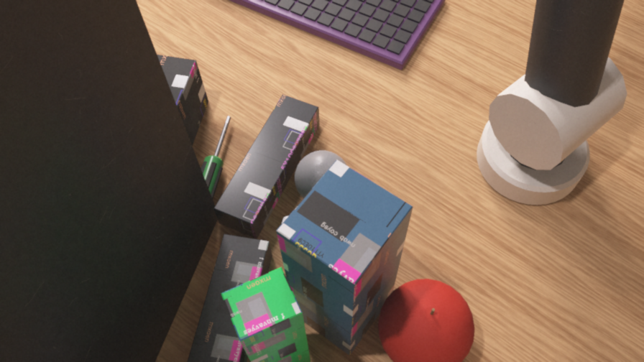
In this picture, how far from the camera is the box located at (343, 253)? Tell me briefly. Answer: Roughly 402 mm.
camera to the spot at pixel (416, 274) distance pls
Tell me briefly. Answer: Maybe 595 mm.
Estimate depth: the spot at pixel (402, 21). Tell me briefly. Answer: Depth: 742 mm.
Is the camera closer to the spot at pixel (566, 100) than to the spot at pixel (112, 34)? Answer: Nope.
Tell me how far into the scene the spot at pixel (435, 297) sits, measured from the camera. Answer in a sentence. Answer: The depth is 506 mm.
Is the camera more than 400 mm away from the spot at pixel (275, 62)? Answer: Yep.
